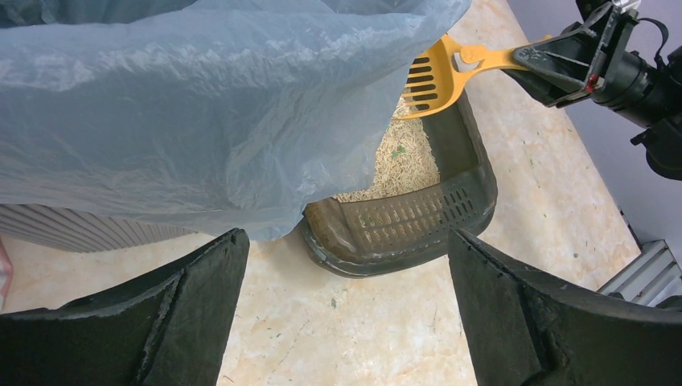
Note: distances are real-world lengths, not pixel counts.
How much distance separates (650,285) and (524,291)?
0.727 meters

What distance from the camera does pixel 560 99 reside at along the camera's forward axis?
396mm

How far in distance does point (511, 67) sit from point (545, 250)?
0.299 meters

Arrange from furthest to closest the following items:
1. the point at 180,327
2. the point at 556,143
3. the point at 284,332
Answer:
the point at 556,143, the point at 284,332, the point at 180,327

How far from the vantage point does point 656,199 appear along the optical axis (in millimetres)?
651

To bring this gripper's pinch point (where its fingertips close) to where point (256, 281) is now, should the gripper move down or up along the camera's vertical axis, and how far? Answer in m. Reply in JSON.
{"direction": "down", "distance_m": 0.069}

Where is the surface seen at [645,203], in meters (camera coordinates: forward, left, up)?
(0.667, -0.581, -0.021)

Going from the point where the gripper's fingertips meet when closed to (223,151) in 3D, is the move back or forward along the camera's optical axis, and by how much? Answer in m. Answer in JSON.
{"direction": "back", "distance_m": 0.059}

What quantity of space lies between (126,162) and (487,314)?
0.108m

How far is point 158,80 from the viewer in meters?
0.065

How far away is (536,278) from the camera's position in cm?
9.0

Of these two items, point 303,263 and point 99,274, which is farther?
point 303,263

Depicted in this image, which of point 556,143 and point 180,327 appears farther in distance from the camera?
point 556,143

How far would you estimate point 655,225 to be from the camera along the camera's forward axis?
669mm

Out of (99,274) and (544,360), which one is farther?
(99,274)

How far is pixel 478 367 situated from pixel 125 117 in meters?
0.123

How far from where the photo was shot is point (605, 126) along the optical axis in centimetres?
66.3

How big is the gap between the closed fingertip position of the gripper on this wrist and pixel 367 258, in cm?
17.5

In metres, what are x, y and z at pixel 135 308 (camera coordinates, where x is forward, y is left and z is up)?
(0.072, 0.044, -0.024)

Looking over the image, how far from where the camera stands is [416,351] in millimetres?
392

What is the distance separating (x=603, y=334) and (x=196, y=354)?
99 millimetres

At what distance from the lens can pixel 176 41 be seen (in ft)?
0.213

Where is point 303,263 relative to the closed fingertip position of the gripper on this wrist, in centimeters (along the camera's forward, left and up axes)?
(22.2, 4.6, -5.6)

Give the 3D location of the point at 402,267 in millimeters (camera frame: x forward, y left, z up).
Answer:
(345, -55, -74)

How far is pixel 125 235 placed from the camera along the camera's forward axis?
26.9 centimetres

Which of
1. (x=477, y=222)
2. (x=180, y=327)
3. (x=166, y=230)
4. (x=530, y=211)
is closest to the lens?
(x=180, y=327)

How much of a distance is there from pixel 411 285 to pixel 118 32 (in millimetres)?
398
